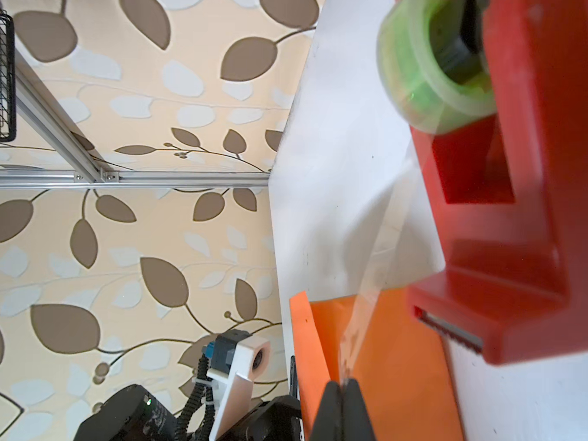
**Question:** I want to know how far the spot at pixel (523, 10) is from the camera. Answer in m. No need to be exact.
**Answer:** The spot at pixel (523, 10) sits 0.06 metres from the camera.

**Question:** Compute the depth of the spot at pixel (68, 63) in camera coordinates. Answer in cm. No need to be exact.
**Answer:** Along the camera's viewing axis, the spot at pixel (68, 63) is 50 centimetres out.

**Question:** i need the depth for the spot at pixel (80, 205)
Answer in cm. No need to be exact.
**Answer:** Measured from the camera, the spot at pixel (80, 205) is 83 centimetres away.

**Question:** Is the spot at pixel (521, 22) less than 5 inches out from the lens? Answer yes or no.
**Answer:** Yes.

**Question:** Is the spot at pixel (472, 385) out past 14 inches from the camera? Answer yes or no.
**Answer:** No.

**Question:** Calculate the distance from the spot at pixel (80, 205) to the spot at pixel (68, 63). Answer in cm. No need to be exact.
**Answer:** Between the spot at pixel (80, 205) and the spot at pixel (68, 63), the distance is 42 centimetres.

